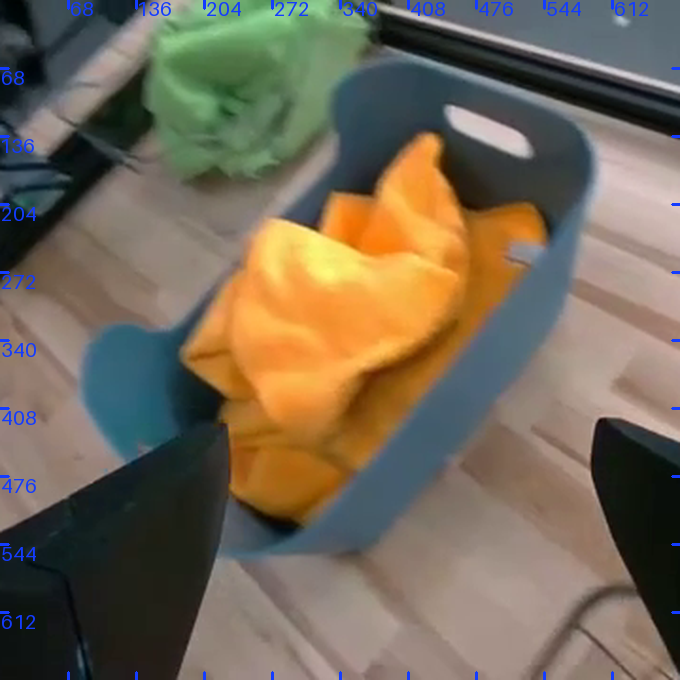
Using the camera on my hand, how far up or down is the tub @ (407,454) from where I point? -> down by 9.7 centimeters
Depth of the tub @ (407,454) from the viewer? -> 29.1 centimeters
